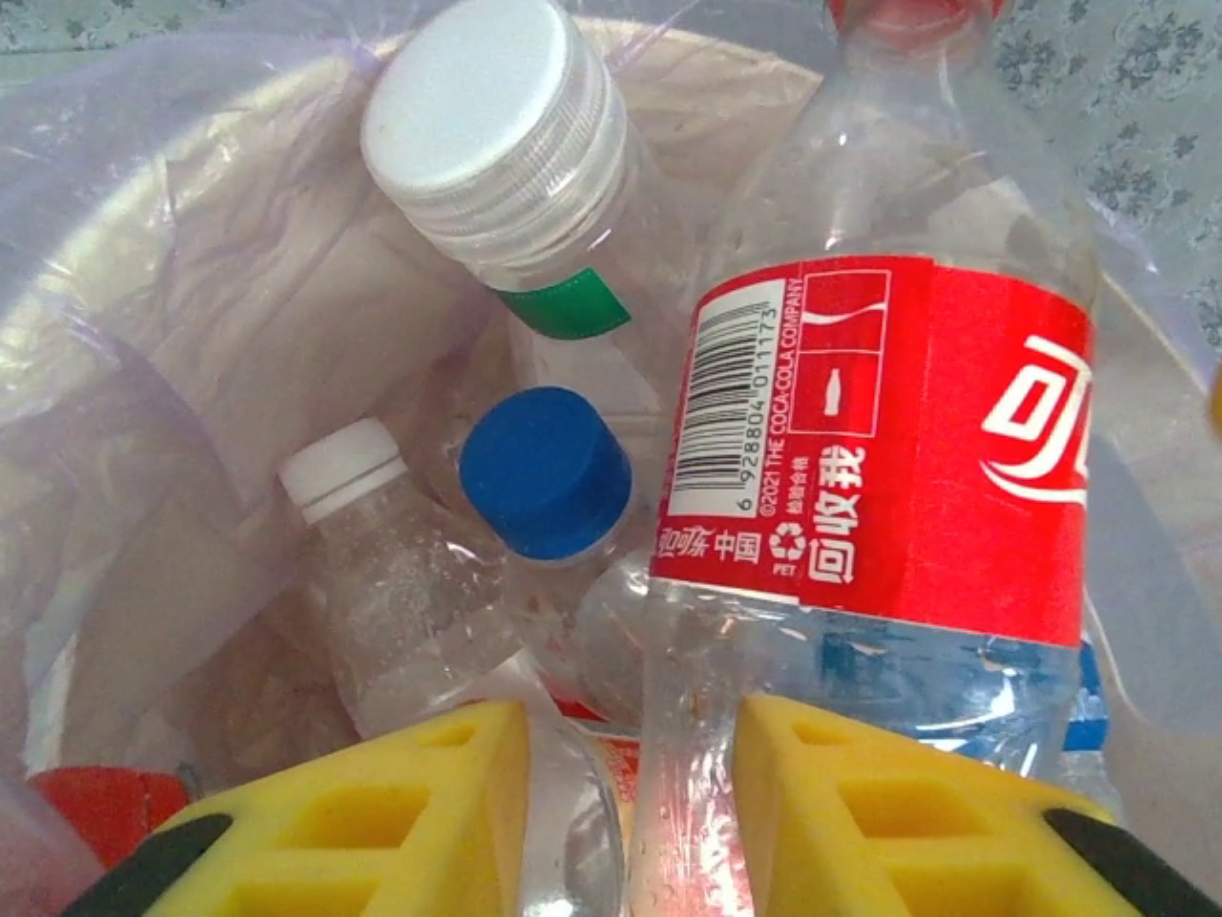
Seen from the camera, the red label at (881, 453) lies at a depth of 9.3 cm.
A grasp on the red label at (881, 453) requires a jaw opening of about 5.4 cm.
